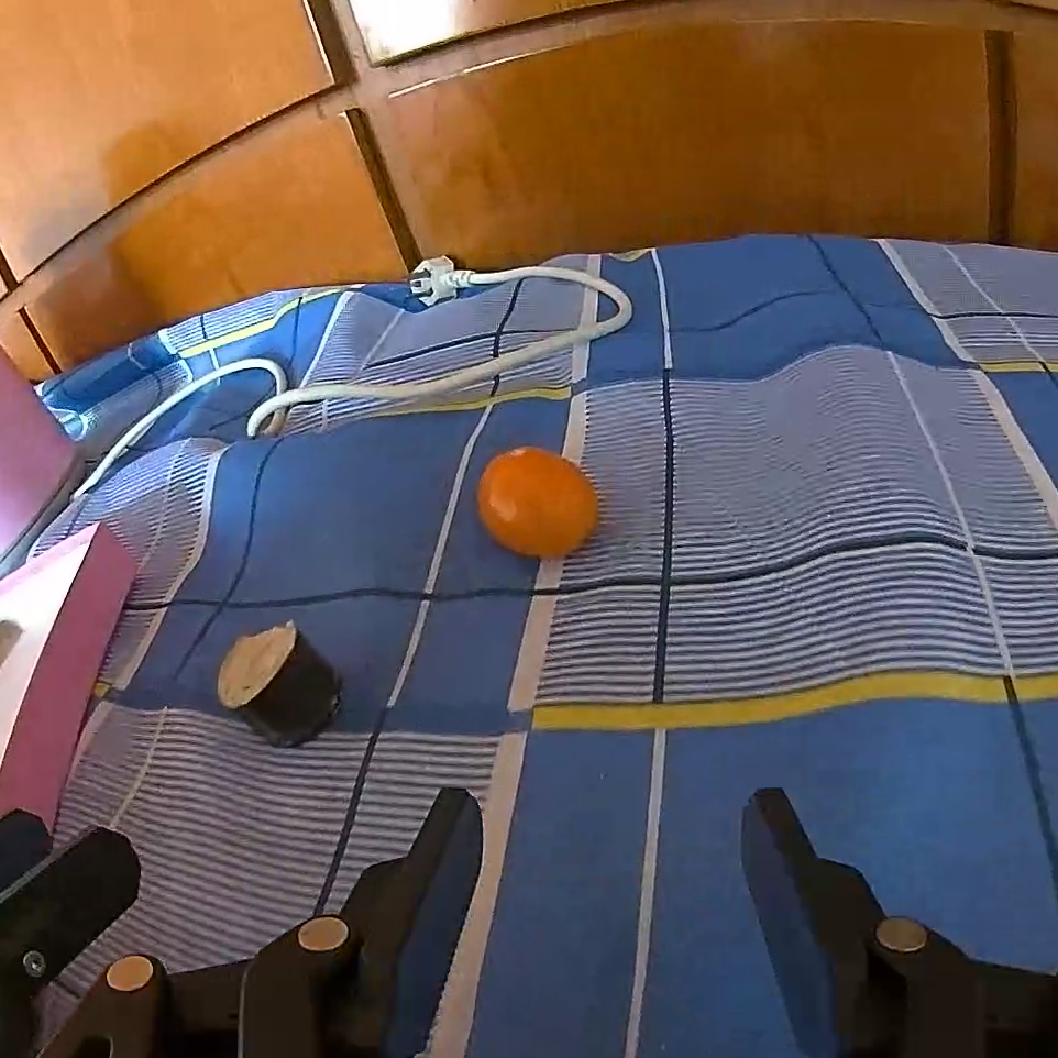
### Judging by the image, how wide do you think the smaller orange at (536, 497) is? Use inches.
Looks like 1.5 inches.

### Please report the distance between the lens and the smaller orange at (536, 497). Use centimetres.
The camera is 20.1 centimetres from the smaller orange at (536, 497).

